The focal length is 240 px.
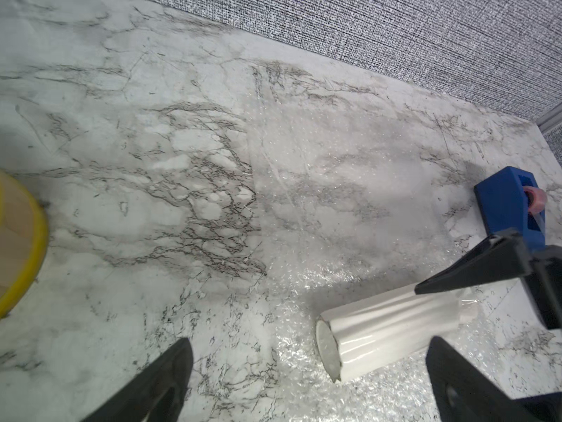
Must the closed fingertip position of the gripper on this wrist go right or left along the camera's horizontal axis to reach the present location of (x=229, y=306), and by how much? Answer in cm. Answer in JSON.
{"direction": "left", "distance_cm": 5.8}

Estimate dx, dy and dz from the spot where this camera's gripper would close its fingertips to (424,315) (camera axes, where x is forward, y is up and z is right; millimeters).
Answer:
(104, -36, 119)

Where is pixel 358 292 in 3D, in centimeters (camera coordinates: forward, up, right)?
(27.0, -8.9, 9.3)

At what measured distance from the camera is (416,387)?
24.3 cm

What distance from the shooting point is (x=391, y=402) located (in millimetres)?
232

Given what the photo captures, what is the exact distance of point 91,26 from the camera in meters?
0.326

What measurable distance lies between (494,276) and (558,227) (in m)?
0.469

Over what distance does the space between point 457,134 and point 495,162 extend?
0.325 ft

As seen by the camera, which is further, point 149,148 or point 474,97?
point 474,97

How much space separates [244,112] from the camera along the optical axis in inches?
13.10

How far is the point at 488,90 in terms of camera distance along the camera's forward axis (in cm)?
51.8

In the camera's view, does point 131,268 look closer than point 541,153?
Yes

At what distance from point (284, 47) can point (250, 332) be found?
0.418m

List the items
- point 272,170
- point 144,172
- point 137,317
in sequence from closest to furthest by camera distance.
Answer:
point 137,317 < point 144,172 < point 272,170

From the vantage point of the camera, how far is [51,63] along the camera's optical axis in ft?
0.956

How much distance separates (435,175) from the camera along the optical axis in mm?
383

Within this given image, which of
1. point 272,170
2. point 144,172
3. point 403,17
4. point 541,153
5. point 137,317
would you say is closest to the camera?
point 137,317

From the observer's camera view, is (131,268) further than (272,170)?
No

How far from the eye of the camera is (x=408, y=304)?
0.650 feet

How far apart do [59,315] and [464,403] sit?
0.271m

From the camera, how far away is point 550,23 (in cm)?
40.5

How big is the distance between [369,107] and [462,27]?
0.249 metres

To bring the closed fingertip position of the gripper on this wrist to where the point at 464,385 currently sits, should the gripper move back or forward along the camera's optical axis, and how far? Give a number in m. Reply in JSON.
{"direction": "back", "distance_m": 0.028}

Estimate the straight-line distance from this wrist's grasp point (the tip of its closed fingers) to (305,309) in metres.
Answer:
0.162

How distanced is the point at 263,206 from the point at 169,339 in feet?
0.492

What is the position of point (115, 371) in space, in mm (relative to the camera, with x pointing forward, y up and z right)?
(199, -118, -129)

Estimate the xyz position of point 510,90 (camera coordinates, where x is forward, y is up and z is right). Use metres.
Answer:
(0.519, 0.275, 0.559)
